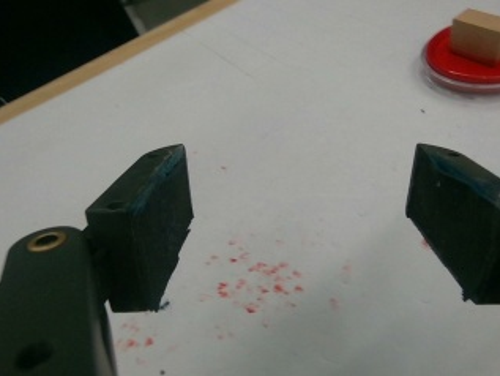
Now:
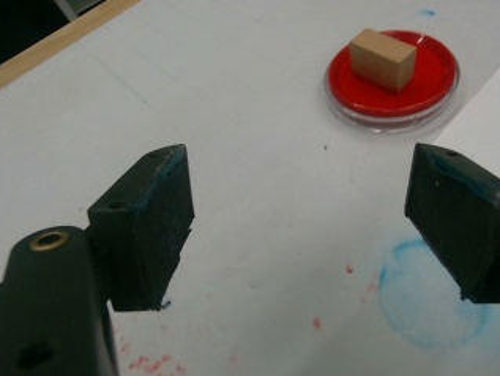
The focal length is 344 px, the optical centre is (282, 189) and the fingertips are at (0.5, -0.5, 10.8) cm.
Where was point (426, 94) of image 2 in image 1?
out of view
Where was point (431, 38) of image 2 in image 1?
out of view
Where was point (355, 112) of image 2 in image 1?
[452, 80]
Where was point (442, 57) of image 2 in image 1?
out of view
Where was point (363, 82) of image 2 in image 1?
[459, 57]
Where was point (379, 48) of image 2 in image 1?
[481, 22]
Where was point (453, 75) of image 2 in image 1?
out of view
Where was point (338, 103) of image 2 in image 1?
[435, 72]
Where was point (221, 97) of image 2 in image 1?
[319, 71]
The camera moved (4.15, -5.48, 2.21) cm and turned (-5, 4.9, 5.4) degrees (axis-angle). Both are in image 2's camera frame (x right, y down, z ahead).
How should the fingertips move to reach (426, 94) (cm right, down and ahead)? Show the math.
Match in image 1: out of view, so can't triangulate
Estimated depth ≈ 19.5 cm
Right of the camera = (x − centre x) × depth / focal length = (426 − 282) × 19.5 / 344 = 8.2 cm
Down from the camera = (y − centre y) × depth / focal length = (94 − 189) × 19.5 / 344 = -5.4 cm
From the fingertips = (right, down, depth) − fingertips = (8.2, -5.4, 19.5) − (0.5, -0.5, 10.8) = (7.7, -4.9, 8.7) cm
Would the fingertips close on that exact spot? no
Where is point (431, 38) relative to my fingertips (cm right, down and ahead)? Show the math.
Match in image 1: out of view, so can't triangulate
Estimated depth ≈ 21.7 cm
Right of the camera = (x − centre x) × depth / focal length = (431 − 282) × 21.7 / 344 = 9.4 cm
Down from the camera = (y − centre y) × depth / focal length = (38 − 189) × 21.7 / 344 = -9.5 cm
From the fingertips = (right, down, depth) − fingertips = (9.4, -9.5, 21.7) − (0.5, -0.5, 10.8) = (8.9, -9.0, 10.9) cm
Would the fingertips close on that exact spot? no
